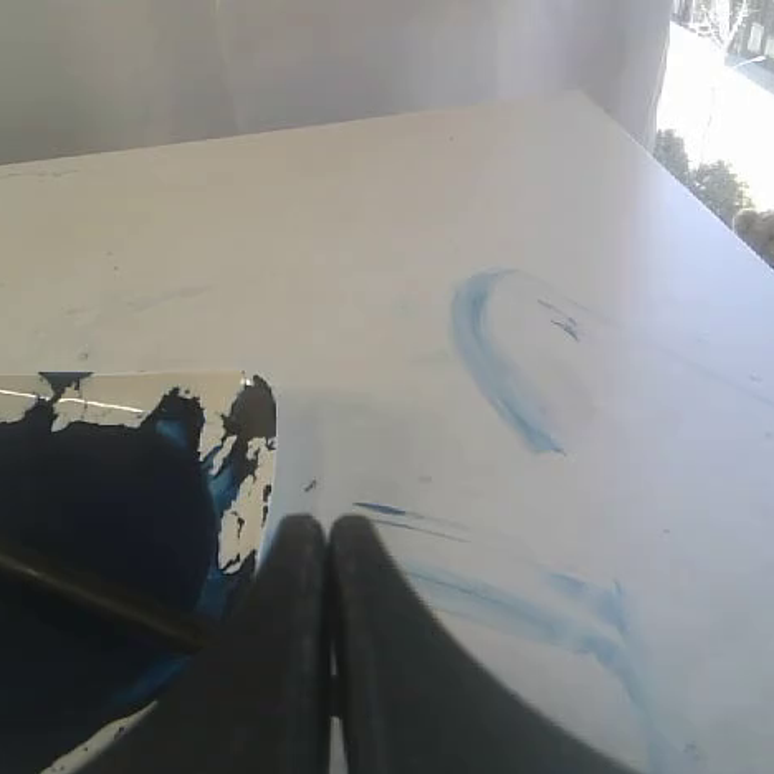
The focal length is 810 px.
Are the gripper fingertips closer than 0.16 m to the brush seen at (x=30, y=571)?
no
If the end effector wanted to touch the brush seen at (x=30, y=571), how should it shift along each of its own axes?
left by 0.106 m, down by 0.110 m, forward by 0.165 m
